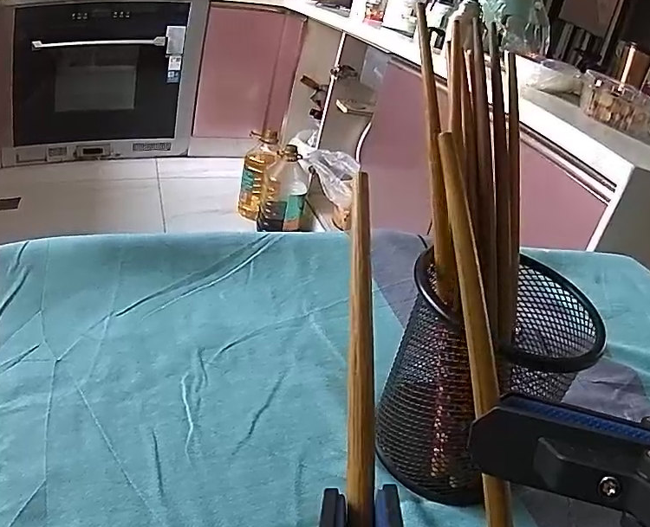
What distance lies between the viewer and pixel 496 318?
235 mm

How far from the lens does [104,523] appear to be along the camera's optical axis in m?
0.188

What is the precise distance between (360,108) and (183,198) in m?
0.819

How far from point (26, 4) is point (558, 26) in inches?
126.34

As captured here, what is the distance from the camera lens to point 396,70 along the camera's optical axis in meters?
1.317

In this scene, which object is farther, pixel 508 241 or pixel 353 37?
pixel 353 37

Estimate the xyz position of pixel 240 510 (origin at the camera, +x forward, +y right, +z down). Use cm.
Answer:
(20.7, -3.7, 10.4)

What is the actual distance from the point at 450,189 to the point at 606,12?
405.8 centimetres

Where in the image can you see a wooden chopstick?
(358, 363)

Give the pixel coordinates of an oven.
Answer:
[100, 68]

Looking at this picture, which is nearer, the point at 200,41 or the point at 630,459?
the point at 630,459

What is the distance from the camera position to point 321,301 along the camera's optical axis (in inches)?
13.63

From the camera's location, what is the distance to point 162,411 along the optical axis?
24.7cm

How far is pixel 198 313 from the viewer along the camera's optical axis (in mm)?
316

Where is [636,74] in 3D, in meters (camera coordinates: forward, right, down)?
(1.086, 0.734, -0.498)

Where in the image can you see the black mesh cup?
[542,345]

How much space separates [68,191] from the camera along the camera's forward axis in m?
1.991

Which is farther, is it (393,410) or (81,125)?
(81,125)

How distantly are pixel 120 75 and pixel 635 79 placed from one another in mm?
1952

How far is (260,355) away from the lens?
11.64 inches
